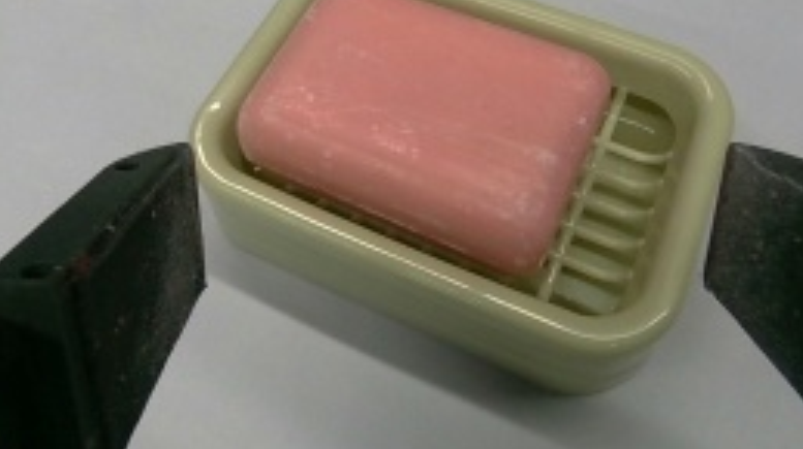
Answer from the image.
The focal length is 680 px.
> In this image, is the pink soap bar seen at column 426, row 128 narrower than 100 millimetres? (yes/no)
yes
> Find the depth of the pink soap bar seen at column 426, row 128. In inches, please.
approx. 5.8 inches
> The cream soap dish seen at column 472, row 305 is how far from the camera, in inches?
approx. 5.7 inches
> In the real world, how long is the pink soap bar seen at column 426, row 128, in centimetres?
approx. 7.5 centimetres
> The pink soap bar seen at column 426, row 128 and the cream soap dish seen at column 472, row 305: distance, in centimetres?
approx. 3.9 centimetres
